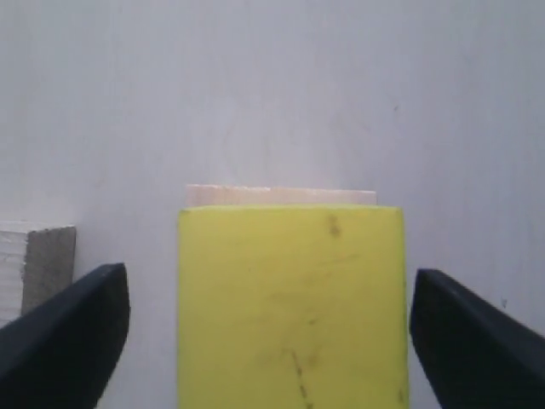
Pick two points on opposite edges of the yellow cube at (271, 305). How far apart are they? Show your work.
True size ≈ 5.8 cm
Edge pixels: (178, 305), (405, 305)
Size in pixels = 405 - 178 = 227 px
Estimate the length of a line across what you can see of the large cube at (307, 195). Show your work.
True size ≈ 7.8 cm
Edge pixels: (186, 195), (376, 195)
Size in pixels = 376 - 186 = 190 px
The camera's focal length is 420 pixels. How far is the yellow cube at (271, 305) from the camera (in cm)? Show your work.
Depth = focal length × true size / size in pixels = 420 × 5.8 / 227 = 10.7 cm
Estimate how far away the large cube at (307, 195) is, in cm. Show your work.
Depth = focal length × true size / size in pixels = 420 × 7.8 / 190 = 17.2 cm
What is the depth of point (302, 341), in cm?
10.6
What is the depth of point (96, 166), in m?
0.246
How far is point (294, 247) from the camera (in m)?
0.107
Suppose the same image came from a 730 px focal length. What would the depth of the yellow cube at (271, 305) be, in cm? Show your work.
Depth = focal length × true size / size in pixels = 730 × 5.8 / 227 = 18.7 cm
